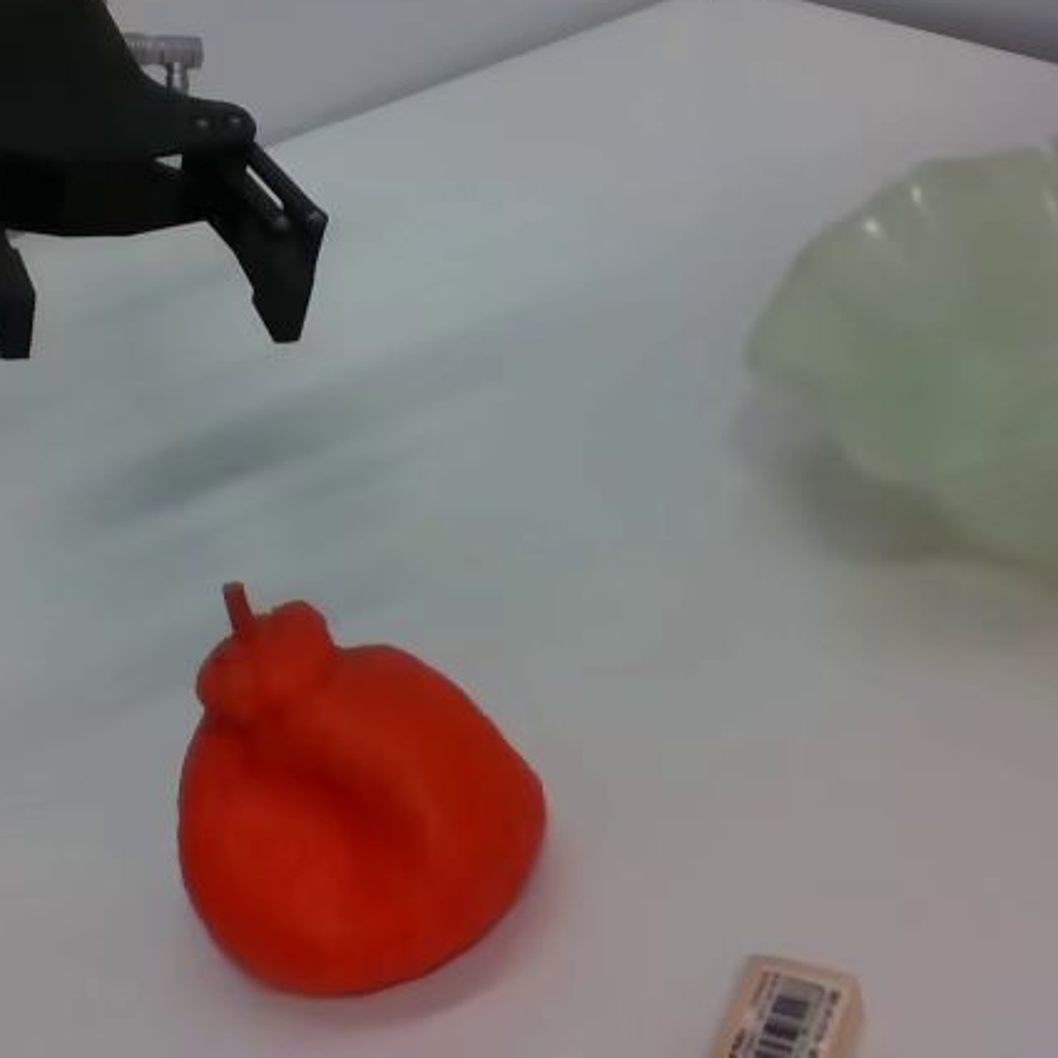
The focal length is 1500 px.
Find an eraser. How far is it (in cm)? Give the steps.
Location: (795, 1009)
Opposite edges: (733, 1006), (862, 1006)
Span in the image = 862 - 733 = 129 px
Physical span ≈ 2.5 cm
Depth = focal length · physical span / span in the image = 1500 · 2.5 / 129 = 29.1 cm
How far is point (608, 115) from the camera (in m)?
0.793
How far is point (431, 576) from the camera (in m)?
0.472
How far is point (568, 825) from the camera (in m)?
0.368
